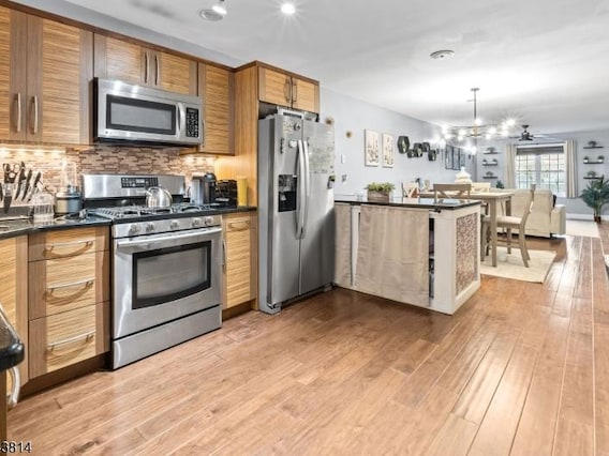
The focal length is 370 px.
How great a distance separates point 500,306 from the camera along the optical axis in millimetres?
3320

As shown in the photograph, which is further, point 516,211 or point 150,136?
point 516,211

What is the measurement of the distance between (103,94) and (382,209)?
2.37 metres

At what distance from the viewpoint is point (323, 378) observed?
85.4 inches

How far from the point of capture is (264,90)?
3235 millimetres

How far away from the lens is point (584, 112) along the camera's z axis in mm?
7009

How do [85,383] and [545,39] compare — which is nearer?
[85,383]

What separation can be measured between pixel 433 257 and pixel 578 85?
12.5 feet

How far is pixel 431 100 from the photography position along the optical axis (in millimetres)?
5854

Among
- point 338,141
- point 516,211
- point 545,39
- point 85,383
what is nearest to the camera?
point 85,383

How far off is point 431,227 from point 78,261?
2.65 m

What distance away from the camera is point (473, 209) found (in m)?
3.55

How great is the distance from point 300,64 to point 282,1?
1.47 meters

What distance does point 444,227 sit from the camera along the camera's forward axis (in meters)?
3.10

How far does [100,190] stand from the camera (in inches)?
111

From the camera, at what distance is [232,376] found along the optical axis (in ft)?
7.27

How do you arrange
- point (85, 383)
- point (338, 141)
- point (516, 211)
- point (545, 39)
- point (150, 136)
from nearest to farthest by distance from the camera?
point (85, 383)
point (150, 136)
point (545, 39)
point (338, 141)
point (516, 211)

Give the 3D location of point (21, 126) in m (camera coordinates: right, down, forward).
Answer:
(-1.67, -0.60, 2.27)

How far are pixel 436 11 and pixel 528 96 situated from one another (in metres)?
3.72

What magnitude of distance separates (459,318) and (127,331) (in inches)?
98.2

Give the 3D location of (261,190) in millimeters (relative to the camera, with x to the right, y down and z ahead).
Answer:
(-373, -329, 3244)

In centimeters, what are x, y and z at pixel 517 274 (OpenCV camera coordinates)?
(254, 56, 436)

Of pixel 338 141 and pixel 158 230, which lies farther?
pixel 338 141
